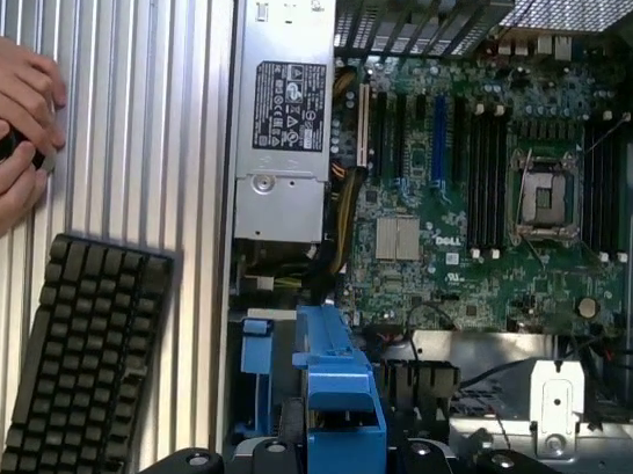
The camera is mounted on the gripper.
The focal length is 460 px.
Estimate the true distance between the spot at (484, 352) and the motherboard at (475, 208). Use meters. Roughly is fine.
About 0.15 m.
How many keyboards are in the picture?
There is one keyboard.
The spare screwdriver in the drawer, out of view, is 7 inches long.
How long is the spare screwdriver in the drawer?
7 inches
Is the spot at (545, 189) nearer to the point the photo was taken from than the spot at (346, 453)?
No
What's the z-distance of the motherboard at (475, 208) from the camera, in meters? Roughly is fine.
Estimated at 0.48 m.
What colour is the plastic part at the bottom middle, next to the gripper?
Blue
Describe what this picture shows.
An open Dell computer case with its green circuit board and power supply showing sits beside a ridged metal surface with a black keyboard and someone's hands on it.
